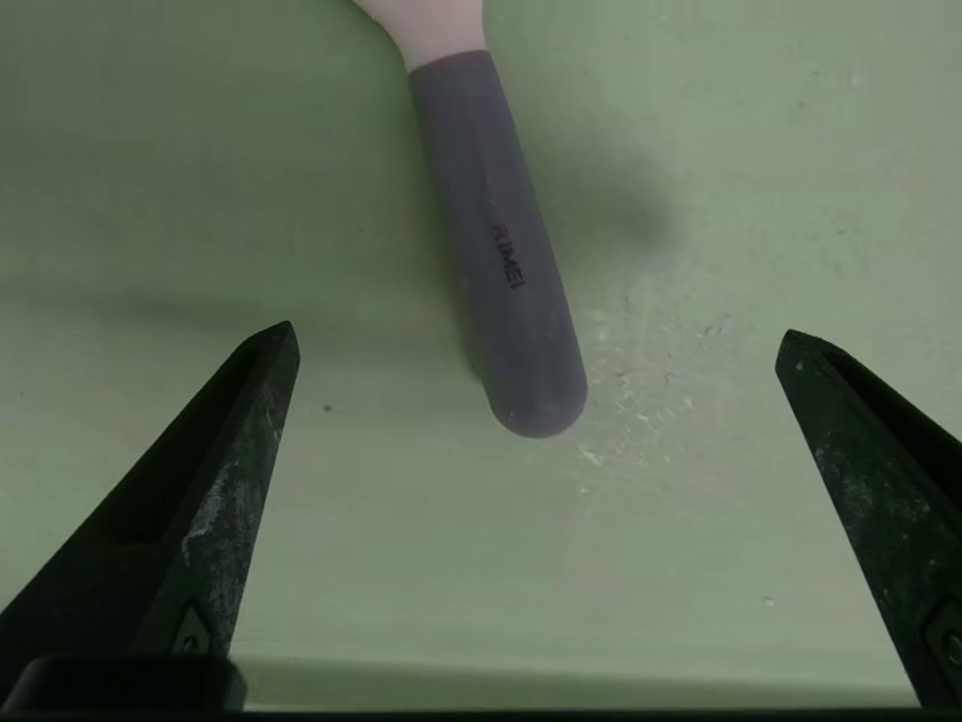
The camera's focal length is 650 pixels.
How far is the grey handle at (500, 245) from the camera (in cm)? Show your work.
Physical size: about 8.4 cm
Edge pixels: (453, 55), (548, 435)
Apparent size = sqrt((548 - 453)^2 + (435 - 55)^2) = 392 px
Depth = focal length * physical size / apparent size = 650 * 8.4 / 392 = 13.9 cm
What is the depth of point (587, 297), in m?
0.162
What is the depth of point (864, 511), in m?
0.095
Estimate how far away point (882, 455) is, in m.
0.089
